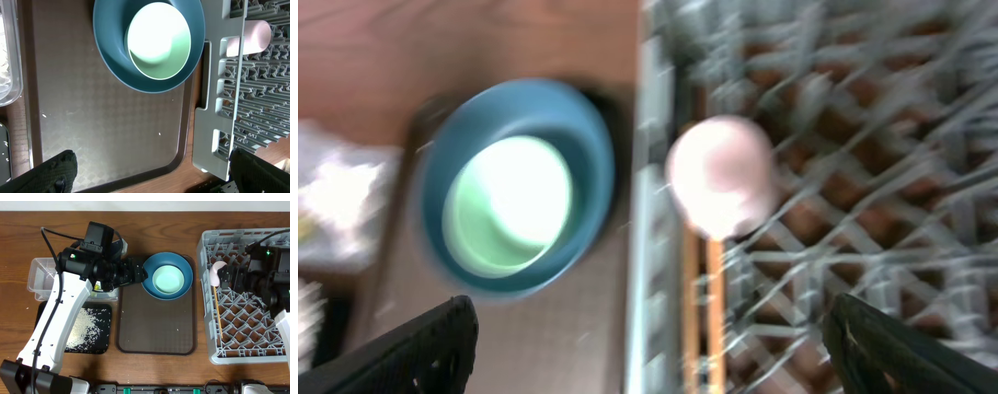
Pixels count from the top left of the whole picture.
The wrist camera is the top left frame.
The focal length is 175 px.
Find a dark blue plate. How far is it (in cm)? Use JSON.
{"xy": [108, 59], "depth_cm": 26.6}
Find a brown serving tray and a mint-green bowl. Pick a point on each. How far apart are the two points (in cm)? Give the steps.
Brown serving tray: pixel (102, 123), depth ≈ 30.9 cm
Mint-green bowl: pixel (159, 40), depth ≈ 32.2 cm
Gap in the image plane ≈ 18.3 cm
Depth gap = 32.2 − 30.9 = 1.3 cm
Straight-line distance = √(gap in the image plane² + depth gap²) = √(18.3² + 1.3²) = 18.3 cm
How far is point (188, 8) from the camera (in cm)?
31.5
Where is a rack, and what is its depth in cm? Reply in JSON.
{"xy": [207, 129], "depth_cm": 39.3}
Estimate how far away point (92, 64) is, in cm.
28.1
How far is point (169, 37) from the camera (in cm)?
32.2
